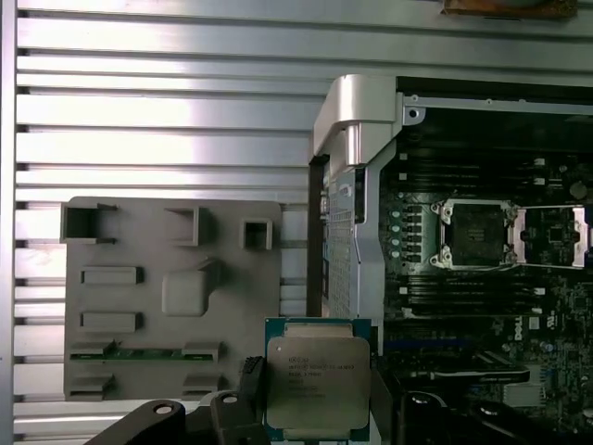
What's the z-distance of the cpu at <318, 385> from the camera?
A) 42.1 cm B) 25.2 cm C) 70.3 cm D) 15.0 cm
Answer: D) 15.0 cm
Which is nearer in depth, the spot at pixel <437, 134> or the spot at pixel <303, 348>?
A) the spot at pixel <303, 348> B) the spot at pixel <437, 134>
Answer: A) the spot at pixel <303, 348>
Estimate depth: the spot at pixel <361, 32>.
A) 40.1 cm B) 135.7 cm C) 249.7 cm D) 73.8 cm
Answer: A) 40.1 cm
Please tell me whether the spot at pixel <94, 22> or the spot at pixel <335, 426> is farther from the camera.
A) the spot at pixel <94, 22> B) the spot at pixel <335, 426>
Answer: A) the spot at pixel <94, 22>
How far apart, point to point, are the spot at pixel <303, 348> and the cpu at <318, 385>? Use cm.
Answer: 1.6 cm
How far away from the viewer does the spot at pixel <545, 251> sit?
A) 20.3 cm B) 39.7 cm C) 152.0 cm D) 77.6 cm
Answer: B) 39.7 cm
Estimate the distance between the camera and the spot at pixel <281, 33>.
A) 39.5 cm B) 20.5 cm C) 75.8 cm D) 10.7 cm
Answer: A) 39.5 cm
